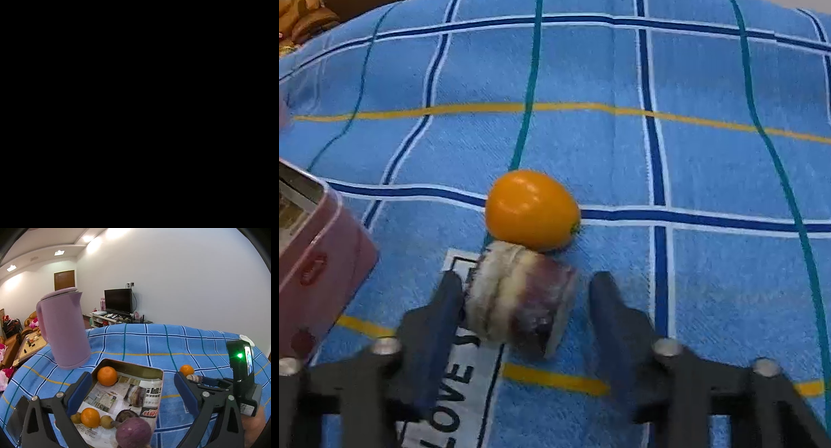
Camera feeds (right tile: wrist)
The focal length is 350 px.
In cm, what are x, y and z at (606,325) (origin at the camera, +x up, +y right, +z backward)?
(-2.9, 1.5, -9.5)

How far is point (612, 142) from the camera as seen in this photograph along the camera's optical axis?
0.619 feet

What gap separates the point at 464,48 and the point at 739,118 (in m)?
0.20

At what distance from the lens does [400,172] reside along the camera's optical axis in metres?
0.19

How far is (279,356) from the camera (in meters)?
0.11

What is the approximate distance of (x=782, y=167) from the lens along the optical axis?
168 mm

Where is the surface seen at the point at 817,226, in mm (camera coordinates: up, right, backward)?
(-5, 137, -142)

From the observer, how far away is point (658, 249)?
146 mm

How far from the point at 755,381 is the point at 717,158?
0.452 ft

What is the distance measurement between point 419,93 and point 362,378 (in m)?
0.22

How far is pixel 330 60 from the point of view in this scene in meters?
0.26

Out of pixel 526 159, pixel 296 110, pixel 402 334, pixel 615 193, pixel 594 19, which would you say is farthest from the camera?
pixel 296 110

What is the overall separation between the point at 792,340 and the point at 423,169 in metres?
0.21

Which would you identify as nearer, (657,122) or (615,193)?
(615,193)

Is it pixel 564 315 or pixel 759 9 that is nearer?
pixel 564 315

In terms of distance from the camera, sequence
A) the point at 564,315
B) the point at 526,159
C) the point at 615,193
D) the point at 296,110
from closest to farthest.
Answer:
the point at 564,315 < the point at 615,193 < the point at 526,159 < the point at 296,110

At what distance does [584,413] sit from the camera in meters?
0.11

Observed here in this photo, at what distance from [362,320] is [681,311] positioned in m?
0.14

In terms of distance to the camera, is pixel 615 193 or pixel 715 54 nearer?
pixel 615 193

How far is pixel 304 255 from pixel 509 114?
0.15 meters

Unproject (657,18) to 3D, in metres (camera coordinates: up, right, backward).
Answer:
(0.145, 0.077, -0.209)

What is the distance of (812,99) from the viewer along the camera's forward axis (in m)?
0.19

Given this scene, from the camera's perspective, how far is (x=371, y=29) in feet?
0.82
